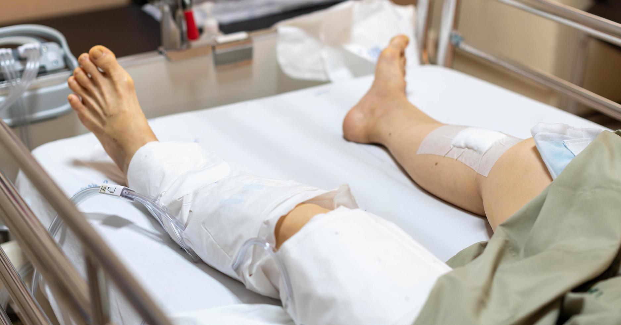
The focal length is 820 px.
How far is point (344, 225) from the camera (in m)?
0.961
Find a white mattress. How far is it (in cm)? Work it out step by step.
Pixel: (296, 157)
Endpoints: (44, 218), (592, 122)
Size in pixels = sqrt((592 - 44)^2 + (218 - 122)^2) = 556 px
Physical size: about 89.3 cm
Depth = focal length * physical size / size in pixels = 820 * 89.3 / 556 = 131.7 cm
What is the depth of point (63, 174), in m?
1.256
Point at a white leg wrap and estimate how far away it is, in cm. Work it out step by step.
Pixel: (224, 207)
Endpoints: (131, 162), (356, 207)
Size in pixels = sqrt((356 - 131)^2 + (207 - 162)^2) = 229 px
Physical size: about 29.7 cm
Depth = focal length * physical size / size in pixels = 820 * 29.7 / 229 = 106.3 cm
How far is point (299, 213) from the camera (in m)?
1.005
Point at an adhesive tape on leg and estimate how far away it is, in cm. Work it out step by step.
Pixel: (468, 145)
Endpoints: (421, 143), (520, 140)
Size in pixels = sqrt((520 - 421)^2 + (143 - 140)^2) = 99 px
Physical size: about 14.5 cm
Depth = focal length * physical size / size in pixels = 820 * 14.5 / 99 = 120.1 cm
